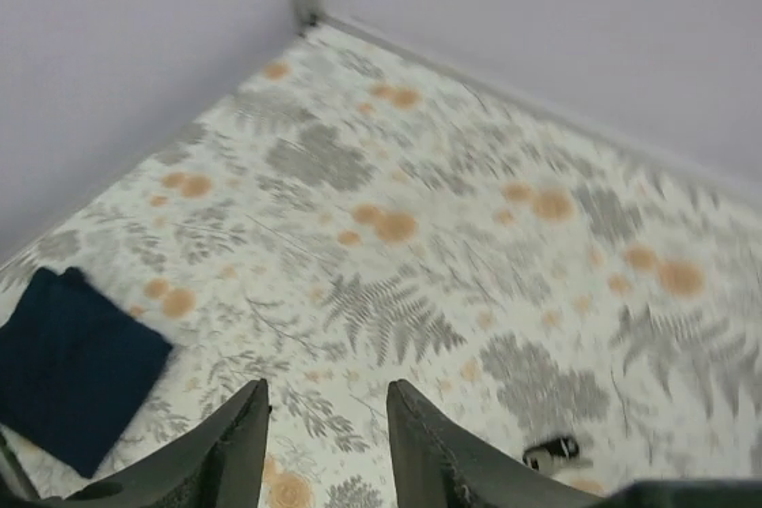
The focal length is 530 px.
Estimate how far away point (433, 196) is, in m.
0.619
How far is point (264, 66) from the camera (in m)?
0.813
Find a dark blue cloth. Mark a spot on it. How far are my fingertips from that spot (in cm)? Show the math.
Where the fingertips would meet: pixel (328, 388), depth ≈ 14.9 cm
Dark blue cloth: pixel (71, 369), depth ≈ 55.7 cm
Forward = object depth − fingertip depth = 55.7 − 14.9 = 40.8 cm
Right of the fingertips ≈ -27.2 cm
Down from the fingertips ≈ 3.1 cm
Straight-line distance = √(forward² + right² + down²) = √(40.8² + (-27.2)² + 3.1²) = 49.1 cm
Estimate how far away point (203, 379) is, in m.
0.559
